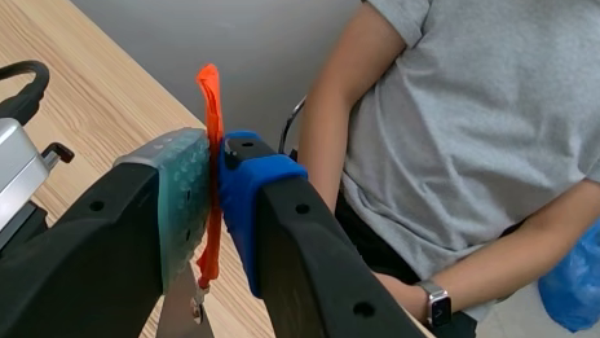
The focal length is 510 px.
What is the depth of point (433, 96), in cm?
76.7
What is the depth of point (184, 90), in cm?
109.6
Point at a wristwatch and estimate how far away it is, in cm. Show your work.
Position in the image: (439, 297)
Edges: (432, 282), (442, 325)
Span in the image = sqrt((442 - 432)^2 + (325 - 282)^2) = 44 px
True span: about 6.2 cm
Distance from the camera = focal length * true span / span in the image = 510 * 6.2 / 44 = 71.9 cm
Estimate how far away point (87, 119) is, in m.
0.568
